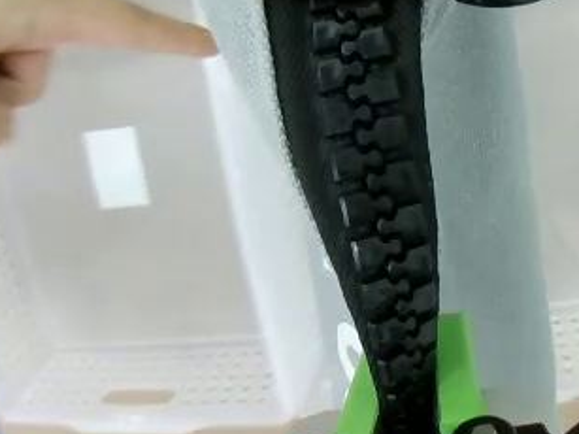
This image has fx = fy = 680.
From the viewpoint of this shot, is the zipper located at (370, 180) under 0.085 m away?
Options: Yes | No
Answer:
No
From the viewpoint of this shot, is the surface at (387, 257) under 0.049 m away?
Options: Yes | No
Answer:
No
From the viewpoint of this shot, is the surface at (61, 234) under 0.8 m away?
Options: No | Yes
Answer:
Yes
